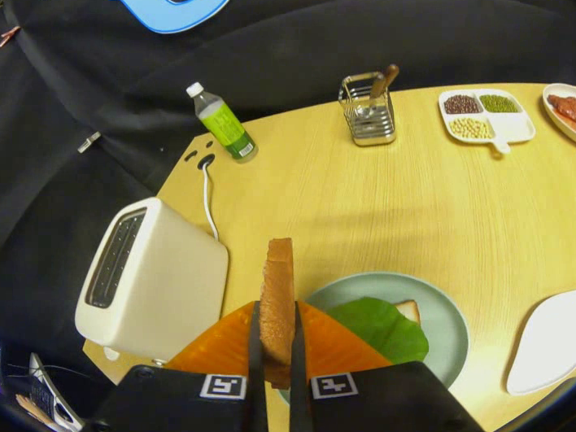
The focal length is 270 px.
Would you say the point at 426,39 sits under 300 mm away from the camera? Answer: No
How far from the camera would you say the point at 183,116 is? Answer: 789 mm
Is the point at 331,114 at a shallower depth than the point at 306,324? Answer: No
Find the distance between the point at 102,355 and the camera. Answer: 412 mm
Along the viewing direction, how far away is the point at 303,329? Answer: 115 mm
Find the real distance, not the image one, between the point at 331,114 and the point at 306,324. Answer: 560 mm
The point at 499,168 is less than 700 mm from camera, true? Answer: Yes
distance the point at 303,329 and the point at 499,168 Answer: 376 mm
